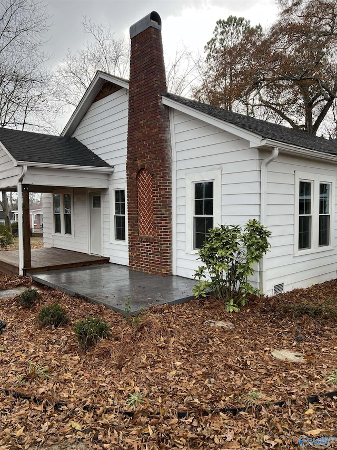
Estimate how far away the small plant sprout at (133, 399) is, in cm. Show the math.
Edges: (125, 401), (143, 401)
Real span: about 16.4 cm
Span in pixels = 143 - 125 = 18 px
Focal length: about 320 px
Distance = focal length * real span / span in pixels = 320 * 16.4 / 18 = 291.6 cm
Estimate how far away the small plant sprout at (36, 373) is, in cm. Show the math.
Edges: (19, 379), (49, 375)
Real span: about 32.3 cm
Span in pixels = sqrt((49 - 19)^2 + (379 - 375)^2) = 30 px
Distance = focal length * real span / span in pixels = 320 * 32.3 / 30 = 344.5 cm
